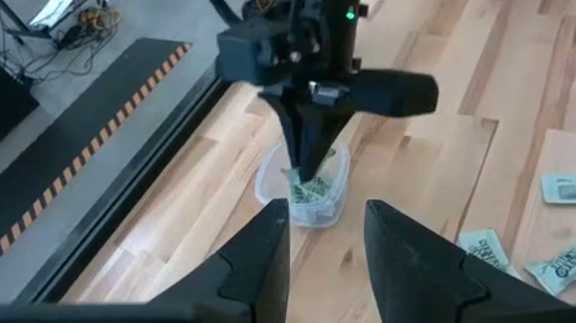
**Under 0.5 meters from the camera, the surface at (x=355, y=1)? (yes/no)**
Yes

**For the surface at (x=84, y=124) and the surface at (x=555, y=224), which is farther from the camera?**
Between the surface at (x=555, y=224) and the surface at (x=84, y=124), the one that lies farther from the camera is the surface at (x=84, y=124).

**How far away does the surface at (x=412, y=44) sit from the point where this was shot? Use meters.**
The camera sees the surface at (x=412, y=44) at a depth of 0.542 meters.

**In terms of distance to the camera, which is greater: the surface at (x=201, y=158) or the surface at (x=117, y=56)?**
Looking at the surface at (x=201, y=158) and the surface at (x=117, y=56), the one further back is the surface at (x=117, y=56).

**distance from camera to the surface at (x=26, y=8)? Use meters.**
The surface at (x=26, y=8) is at a depth of 3.278 meters.

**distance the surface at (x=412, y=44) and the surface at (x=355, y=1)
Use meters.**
The surface at (x=412, y=44) and the surface at (x=355, y=1) are 0.273 meters apart.

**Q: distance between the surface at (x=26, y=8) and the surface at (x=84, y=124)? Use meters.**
distance from the surface at (x=26, y=8) to the surface at (x=84, y=124) is roughly 1.781 meters

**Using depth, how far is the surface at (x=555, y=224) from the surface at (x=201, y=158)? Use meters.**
The distance of the surface at (x=555, y=224) from the surface at (x=201, y=158) is about 0.387 meters.

